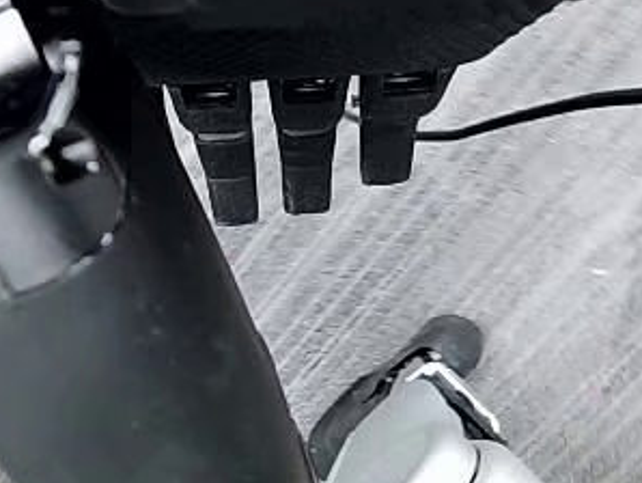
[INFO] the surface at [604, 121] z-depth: 62.3 cm
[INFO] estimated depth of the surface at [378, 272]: 62.6 cm
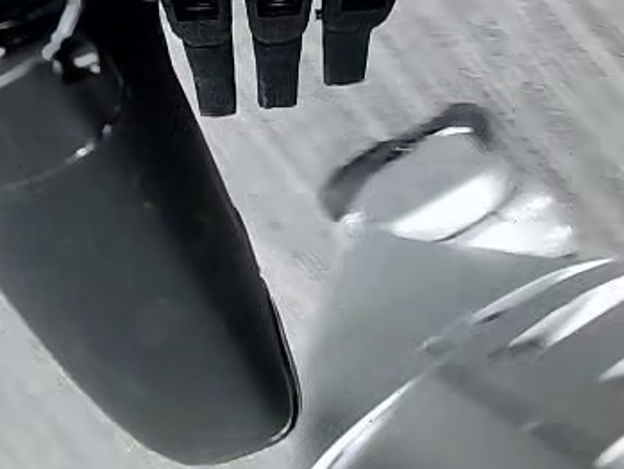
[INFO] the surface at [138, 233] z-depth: 6.8 cm
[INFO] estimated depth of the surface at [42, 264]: 6.7 cm
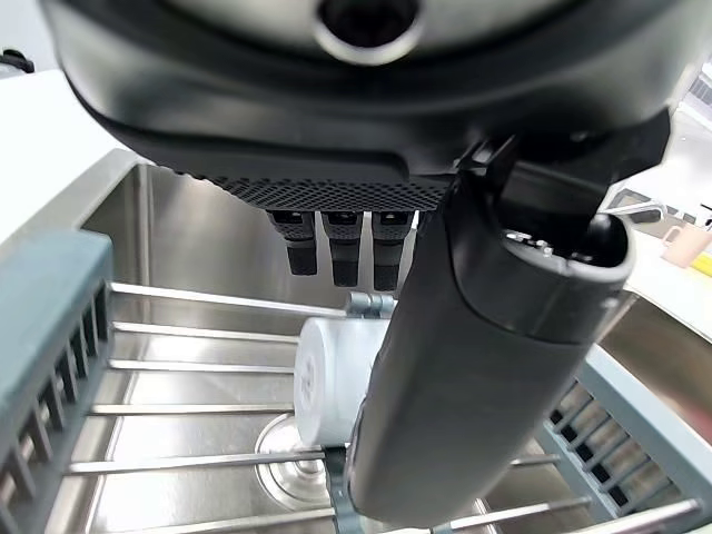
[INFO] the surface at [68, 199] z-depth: 19.0 cm
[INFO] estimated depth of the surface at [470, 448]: 7.5 cm
